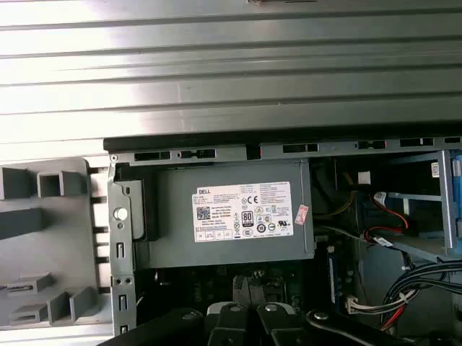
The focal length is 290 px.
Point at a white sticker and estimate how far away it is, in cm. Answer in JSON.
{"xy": [249, 210], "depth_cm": 22.4}
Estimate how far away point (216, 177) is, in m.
0.224
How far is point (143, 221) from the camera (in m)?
0.211
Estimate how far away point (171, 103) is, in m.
0.381
